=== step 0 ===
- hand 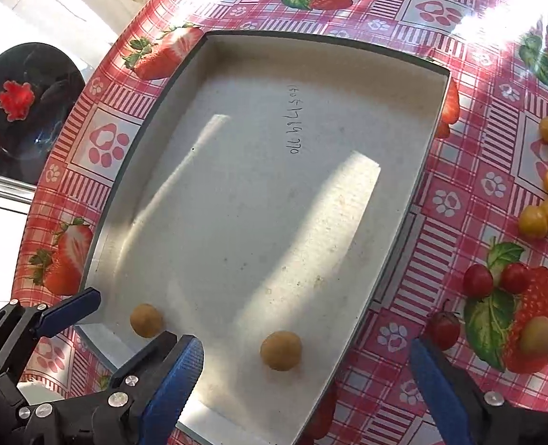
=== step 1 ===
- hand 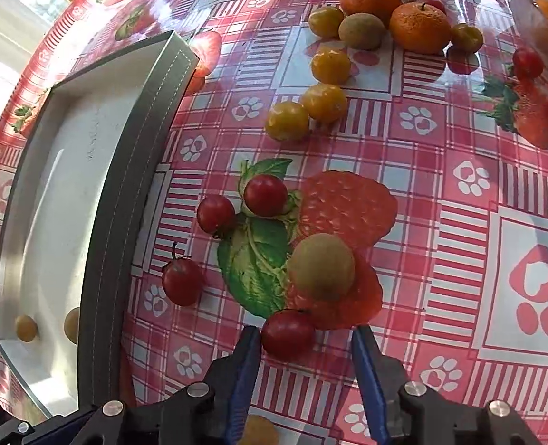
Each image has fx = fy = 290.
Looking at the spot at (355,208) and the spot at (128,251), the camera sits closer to the spot at (355,208).
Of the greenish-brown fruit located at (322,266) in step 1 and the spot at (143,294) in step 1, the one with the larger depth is the spot at (143,294) in step 1.
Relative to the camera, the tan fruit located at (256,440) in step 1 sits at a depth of 109 millimeters.
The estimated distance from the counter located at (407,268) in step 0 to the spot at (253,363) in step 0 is 120 millimeters.
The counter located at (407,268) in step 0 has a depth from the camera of 168 millimeters.
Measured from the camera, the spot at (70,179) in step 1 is 217 millimeters away.
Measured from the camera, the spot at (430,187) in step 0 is 174 millimeters away.
